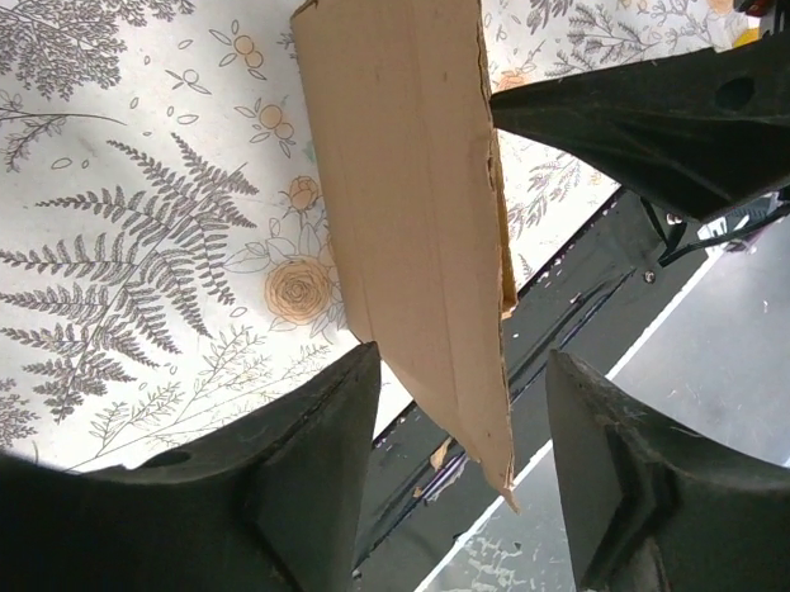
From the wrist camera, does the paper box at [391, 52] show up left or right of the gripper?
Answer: Left
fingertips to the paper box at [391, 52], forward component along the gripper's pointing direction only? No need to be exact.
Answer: 11 cm
